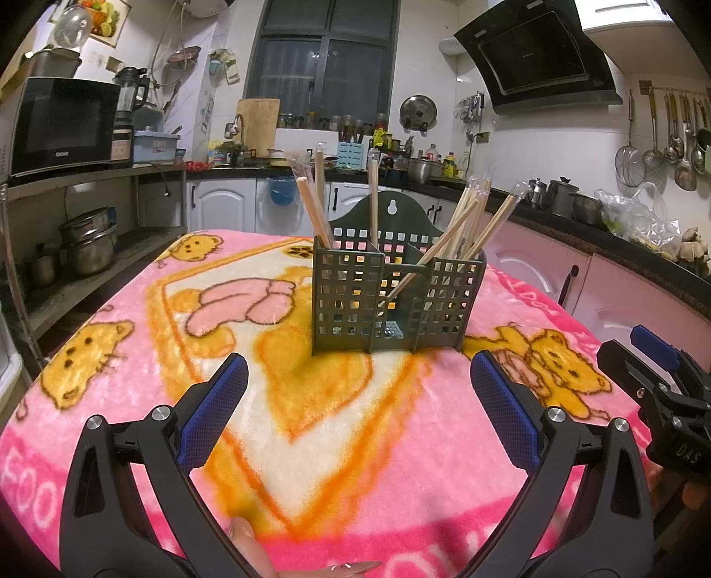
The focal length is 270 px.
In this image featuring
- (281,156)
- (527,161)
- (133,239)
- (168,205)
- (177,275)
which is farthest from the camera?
(281,156)

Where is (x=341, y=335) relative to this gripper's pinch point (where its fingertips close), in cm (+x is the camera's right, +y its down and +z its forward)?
(-1.4, 1.7, 14.0)

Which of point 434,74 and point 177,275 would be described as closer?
point 177,275

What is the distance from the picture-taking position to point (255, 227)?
1.45 meters

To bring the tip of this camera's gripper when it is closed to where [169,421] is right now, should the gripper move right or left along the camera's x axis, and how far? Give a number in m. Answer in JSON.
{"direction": "left", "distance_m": 0.054}

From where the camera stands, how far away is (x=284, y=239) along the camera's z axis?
662 millimetres

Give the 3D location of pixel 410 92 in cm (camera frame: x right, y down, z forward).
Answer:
(43.2, -148.4, 173.2)

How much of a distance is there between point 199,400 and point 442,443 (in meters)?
0.18

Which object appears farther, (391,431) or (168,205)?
(168,205)

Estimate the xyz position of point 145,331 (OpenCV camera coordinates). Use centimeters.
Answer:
(-24.6, 5.7, 24.9)

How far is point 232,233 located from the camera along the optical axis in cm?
64.5

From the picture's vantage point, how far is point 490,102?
1309mm

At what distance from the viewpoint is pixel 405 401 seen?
22.1cm

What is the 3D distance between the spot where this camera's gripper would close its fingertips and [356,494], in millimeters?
99

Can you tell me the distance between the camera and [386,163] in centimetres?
182.3

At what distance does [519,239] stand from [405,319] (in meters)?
0.54

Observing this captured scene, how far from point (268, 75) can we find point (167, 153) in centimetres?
122.0

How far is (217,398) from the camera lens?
8.0cm

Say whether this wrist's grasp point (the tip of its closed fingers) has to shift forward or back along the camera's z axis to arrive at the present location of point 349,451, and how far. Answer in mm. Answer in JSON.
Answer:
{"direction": "forward", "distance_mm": 38}

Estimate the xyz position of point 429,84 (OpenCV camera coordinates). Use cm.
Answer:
(59.3, -159.1, 171.3)

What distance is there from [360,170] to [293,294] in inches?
56.49

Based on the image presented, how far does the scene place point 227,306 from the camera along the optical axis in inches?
13.11

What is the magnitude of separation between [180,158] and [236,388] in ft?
5.54

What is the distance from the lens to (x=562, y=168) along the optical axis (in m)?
0.93

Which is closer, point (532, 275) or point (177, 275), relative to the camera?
point (177, 275)

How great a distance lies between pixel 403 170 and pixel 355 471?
6.145ft

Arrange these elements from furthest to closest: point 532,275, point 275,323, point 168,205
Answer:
point 168,205 → point 532,275 → point 275,323
